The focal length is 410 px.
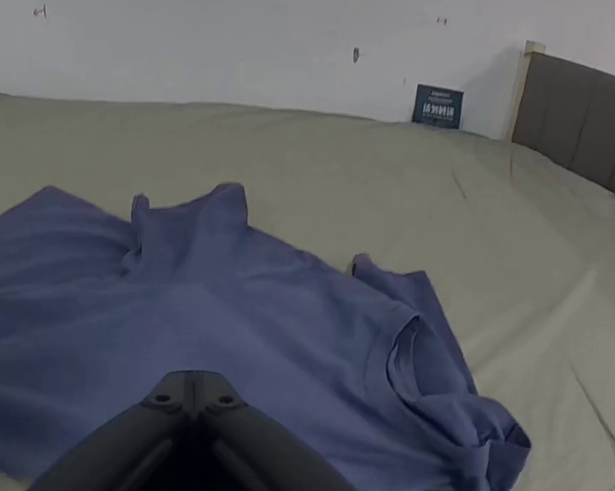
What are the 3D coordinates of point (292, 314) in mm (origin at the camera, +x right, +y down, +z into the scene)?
(-13, 66, 391)

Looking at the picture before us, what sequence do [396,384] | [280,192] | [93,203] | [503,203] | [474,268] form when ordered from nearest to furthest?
[396,384] → [93,203] → [474,268] → [280,192] → [503,203]

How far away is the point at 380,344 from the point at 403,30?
1062 millimetres

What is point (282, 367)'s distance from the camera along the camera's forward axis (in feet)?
1.106

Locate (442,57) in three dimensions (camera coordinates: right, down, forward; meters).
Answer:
(0.458, -0.571, 1.170)

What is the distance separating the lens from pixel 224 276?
41.2 cm

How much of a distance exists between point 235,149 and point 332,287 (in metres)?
0.426

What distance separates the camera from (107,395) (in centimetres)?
26.8

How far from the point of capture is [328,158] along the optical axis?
0.783 meters

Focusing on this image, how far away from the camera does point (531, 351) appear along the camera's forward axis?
407 mm

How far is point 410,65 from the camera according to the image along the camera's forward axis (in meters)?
1.170

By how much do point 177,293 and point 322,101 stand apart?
37.59 inches

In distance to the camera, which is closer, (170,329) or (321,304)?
(170,329)

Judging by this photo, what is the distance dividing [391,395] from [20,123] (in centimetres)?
89.1

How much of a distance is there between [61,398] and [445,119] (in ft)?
4.335

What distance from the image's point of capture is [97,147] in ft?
2.138

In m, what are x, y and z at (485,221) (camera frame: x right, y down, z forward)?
(0.300, -0.033, 0.649)

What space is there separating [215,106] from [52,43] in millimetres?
564

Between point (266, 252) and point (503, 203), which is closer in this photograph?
point (266, 252)

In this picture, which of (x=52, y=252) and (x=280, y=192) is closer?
(x=52, y=252)

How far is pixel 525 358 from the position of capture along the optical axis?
0.397 meters

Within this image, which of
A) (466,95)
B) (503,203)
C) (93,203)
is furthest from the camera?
(466,95)

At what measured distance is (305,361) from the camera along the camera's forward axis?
0.348 meters
